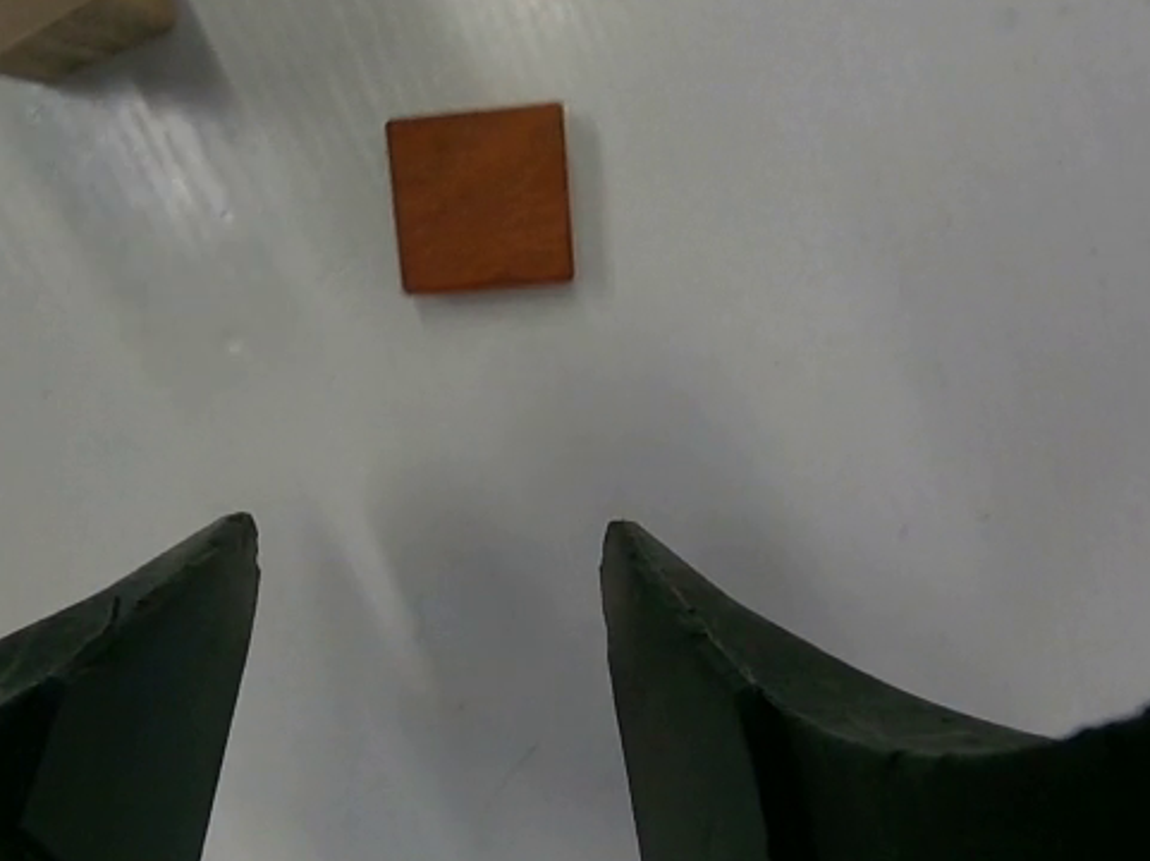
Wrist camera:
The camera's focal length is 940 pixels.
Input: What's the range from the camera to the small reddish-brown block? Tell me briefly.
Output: Roughly 157 mm.
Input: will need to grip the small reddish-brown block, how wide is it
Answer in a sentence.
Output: It's about 29 mm across.
